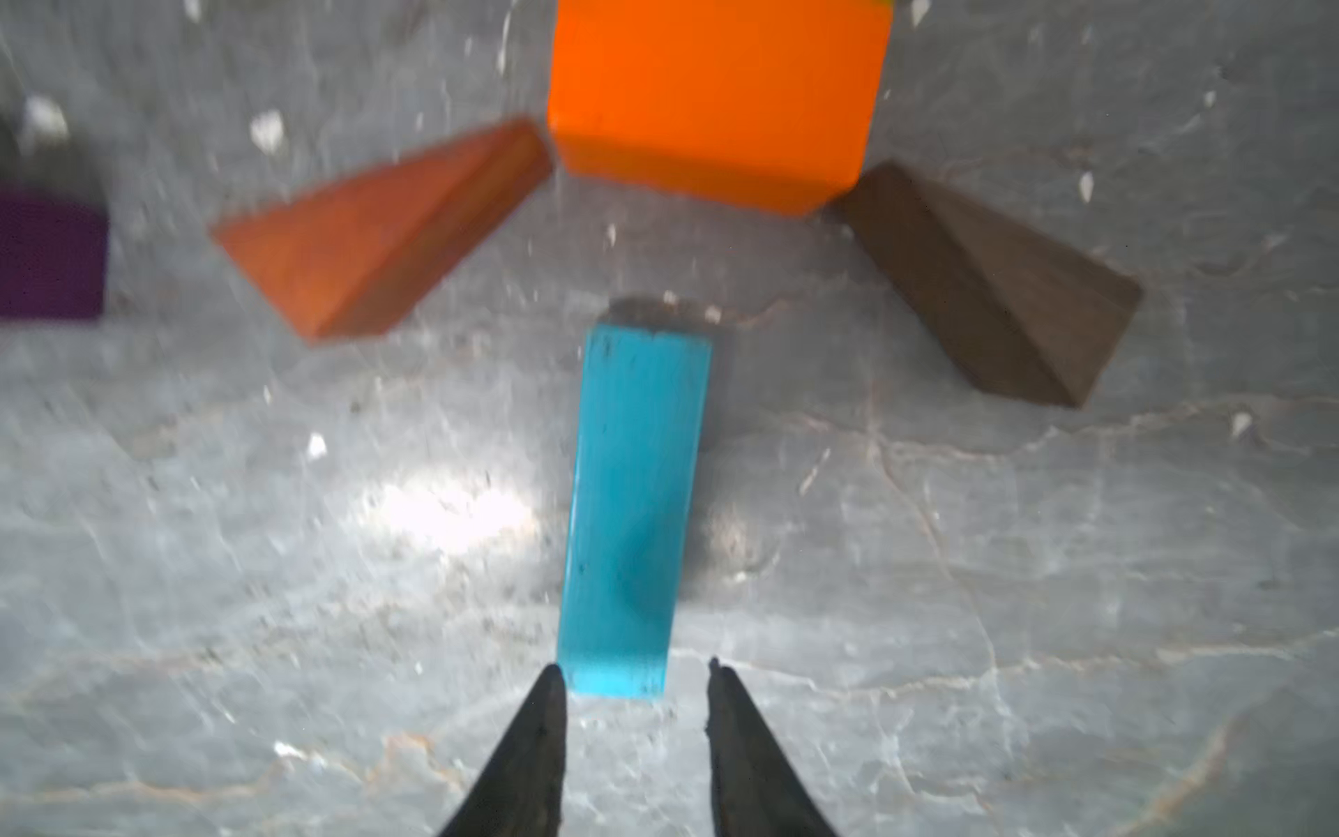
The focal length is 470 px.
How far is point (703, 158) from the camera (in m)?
0.088
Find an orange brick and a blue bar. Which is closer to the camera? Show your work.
Orange brick: pixel (713, 100), depth ≈ 8.6 cm
Blue bar: pixel (644, 376), depth ≈ 10.8 cm
Depths: 8.6 < 10.8
Closer to the camera: orange brick
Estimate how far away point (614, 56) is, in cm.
8.4
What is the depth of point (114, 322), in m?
0.118
